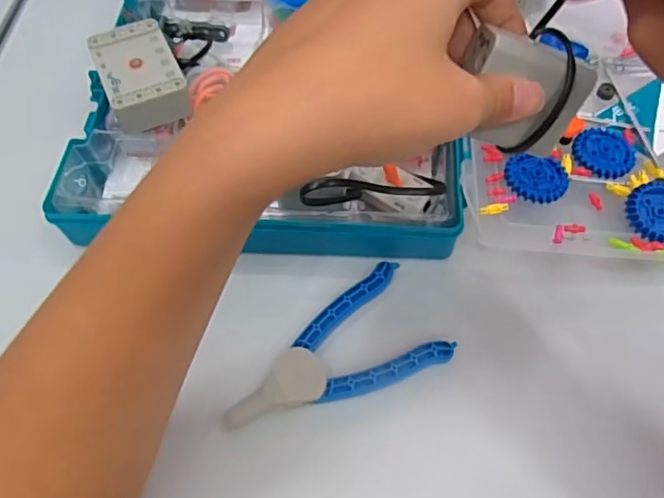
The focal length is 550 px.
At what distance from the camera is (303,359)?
0.32m

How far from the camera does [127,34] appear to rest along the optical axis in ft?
1.23

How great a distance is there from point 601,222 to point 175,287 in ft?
0.90

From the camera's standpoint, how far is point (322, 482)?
31.3cm

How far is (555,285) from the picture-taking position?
349 mm

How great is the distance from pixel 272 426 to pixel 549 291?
0.621ft

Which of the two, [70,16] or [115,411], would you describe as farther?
[70,16]

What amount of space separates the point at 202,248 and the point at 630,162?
1.004 ft

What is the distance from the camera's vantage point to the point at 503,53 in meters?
0.22

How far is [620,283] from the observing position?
1.133 feet

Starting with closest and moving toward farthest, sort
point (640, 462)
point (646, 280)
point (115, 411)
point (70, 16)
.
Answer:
point (115, 411) → point (640, 462) → point (646, 280) → point (70, 16)

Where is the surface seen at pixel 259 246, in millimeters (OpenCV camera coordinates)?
(-45, -2, 341)

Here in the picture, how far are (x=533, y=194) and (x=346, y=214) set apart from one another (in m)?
0.12

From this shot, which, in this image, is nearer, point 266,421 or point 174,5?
point 266,421

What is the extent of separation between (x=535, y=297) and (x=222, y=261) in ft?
0.73

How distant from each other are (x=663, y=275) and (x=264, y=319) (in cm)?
25.1

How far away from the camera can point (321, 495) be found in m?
0.31

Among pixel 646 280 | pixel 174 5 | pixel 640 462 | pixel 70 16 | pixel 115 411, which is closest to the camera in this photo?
pixel 115 411

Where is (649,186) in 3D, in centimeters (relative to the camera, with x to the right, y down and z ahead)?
(19.7, -3.9, 34.3)

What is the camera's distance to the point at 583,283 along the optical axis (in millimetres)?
348

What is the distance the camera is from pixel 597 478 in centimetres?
29.9

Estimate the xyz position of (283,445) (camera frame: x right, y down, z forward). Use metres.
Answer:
(-0.028, 0.113, 0.316)

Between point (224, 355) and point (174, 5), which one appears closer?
point (224, 355)
